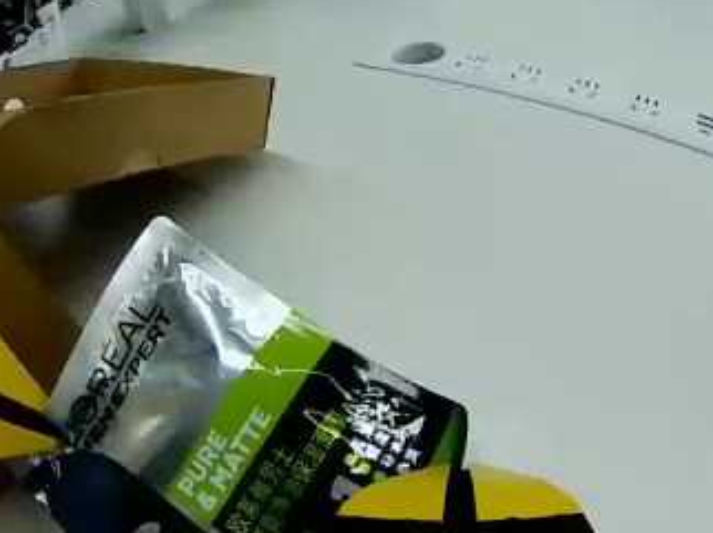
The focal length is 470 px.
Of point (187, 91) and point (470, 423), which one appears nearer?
point (470, 423)

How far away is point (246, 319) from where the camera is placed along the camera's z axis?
0.526 ft

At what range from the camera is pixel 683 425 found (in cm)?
12.1

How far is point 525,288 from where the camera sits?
0.17 meters

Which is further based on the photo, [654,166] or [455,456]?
[654,166]

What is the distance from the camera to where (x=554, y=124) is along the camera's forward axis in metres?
0.24

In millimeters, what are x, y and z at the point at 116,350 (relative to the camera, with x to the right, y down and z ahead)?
(-89, 30, 153)

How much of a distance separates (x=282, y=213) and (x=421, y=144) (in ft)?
0.28

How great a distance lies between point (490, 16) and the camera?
366 mm

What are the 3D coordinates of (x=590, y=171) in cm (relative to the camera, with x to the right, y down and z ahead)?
(11.5, -4.9, 20.9)

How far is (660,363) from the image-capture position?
13.8cm

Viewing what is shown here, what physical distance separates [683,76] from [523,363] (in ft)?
0.90

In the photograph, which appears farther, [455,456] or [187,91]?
[187,91]

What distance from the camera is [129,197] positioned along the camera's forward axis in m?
0.27

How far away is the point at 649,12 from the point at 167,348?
49.7cm

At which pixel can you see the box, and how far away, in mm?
(83, 129), 154 mm

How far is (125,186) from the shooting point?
0.29 m

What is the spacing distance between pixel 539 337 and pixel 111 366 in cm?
15.6
